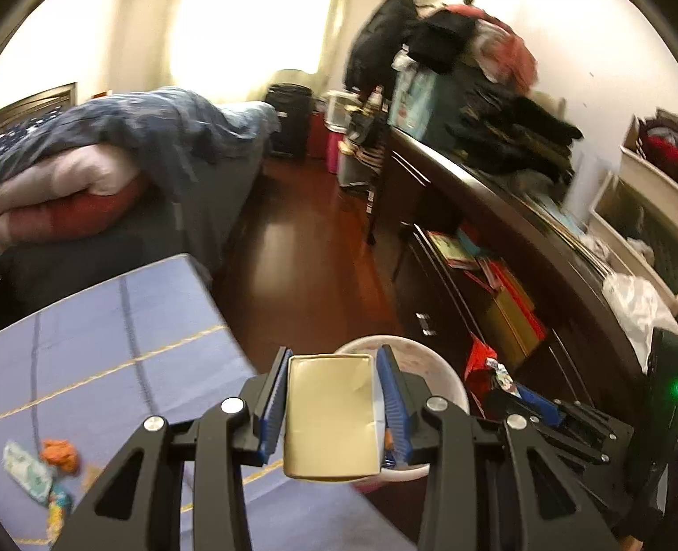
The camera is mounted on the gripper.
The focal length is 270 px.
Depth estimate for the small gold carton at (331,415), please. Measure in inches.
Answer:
3.6
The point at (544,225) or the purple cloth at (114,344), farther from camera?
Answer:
point at (544,225)
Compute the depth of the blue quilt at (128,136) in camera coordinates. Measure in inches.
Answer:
11.1
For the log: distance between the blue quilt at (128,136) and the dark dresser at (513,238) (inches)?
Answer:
27.6
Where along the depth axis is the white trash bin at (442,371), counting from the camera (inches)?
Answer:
15.3
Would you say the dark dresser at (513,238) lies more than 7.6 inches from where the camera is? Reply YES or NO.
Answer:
YES.
